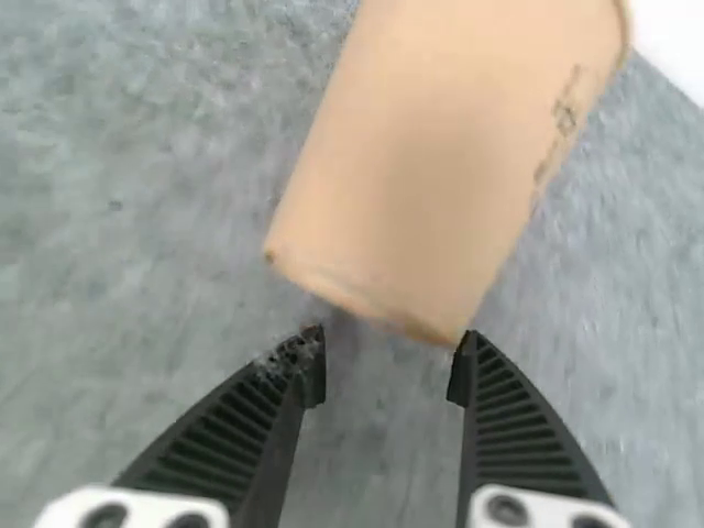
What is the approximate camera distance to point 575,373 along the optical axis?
189 mm

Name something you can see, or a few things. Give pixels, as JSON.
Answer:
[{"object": "paper cup", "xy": [439, 164]}]

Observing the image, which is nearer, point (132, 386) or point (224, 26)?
point (132, 386)

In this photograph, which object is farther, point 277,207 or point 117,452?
point 277,207

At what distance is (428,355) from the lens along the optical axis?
0.536ft

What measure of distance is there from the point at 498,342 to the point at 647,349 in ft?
0.257

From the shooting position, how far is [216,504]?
2.91 inches

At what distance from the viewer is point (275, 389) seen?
0.104m

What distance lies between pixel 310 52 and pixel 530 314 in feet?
0.396

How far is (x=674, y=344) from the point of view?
0.216 m

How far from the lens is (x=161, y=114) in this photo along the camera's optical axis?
0.141 meters

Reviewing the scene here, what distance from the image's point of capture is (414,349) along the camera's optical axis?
0.161m

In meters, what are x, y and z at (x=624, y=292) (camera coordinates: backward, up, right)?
(-0.208, -0.011, 0.109)

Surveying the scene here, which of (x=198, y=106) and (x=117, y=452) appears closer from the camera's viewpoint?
(x=117, y=452)

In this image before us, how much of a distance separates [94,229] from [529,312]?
0.145 m

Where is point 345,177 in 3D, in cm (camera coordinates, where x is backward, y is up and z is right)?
(-12.1, 2.1, -0.4)

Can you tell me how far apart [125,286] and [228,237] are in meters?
0.030

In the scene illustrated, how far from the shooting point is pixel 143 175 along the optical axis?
0.446ft
